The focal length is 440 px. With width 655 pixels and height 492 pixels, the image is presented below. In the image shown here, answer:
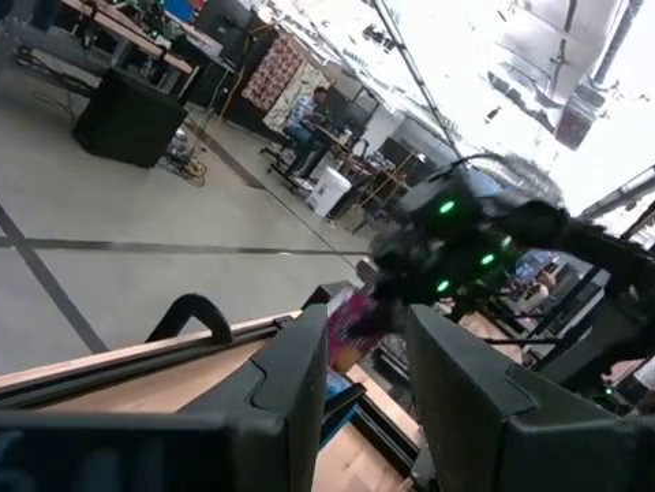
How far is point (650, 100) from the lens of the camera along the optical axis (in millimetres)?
3413

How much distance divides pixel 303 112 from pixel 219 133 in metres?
1.121

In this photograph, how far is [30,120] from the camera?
316.1 cm

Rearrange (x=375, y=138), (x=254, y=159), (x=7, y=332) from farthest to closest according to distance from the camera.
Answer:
1. (x=254, y=159)
2. (x=375, y=138)
3. (x=7, y=332)

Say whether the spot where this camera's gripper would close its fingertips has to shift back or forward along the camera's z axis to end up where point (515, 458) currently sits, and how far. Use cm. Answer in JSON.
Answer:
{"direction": "back", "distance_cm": 5.2}

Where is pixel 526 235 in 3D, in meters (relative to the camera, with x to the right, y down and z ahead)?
(0.217, -0.011, 0.479)

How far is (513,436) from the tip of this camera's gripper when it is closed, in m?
0.054

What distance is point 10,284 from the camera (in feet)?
5.790

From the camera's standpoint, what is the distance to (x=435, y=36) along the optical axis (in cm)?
491.8

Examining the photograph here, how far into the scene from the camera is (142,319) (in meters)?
2.104

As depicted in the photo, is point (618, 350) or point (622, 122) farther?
point (622, 122)

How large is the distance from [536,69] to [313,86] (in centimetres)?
242.4

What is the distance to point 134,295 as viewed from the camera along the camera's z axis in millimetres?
2222

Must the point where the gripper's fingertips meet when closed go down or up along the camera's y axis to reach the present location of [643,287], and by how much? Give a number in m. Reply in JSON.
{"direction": "down", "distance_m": 0.032}

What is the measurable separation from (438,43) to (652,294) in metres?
5.052

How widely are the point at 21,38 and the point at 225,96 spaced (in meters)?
2.041

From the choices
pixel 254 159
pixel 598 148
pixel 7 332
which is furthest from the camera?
pixel 254 159

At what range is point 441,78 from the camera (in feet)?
16.641

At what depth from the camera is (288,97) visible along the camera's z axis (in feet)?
17.029

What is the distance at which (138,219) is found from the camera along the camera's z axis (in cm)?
292.5

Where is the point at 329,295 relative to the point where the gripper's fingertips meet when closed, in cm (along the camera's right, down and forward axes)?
(0.0, 24.5, 224.6)

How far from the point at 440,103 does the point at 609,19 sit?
6.989 ft

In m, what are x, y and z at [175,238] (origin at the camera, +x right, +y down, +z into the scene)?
(-1.039, -0.051, 3.031)

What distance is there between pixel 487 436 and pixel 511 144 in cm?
540.1

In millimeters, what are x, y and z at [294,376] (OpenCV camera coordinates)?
(-5, 20, 68)

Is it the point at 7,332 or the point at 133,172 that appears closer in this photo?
the point at 7,332

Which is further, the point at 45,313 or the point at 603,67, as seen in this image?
the point at 603,67
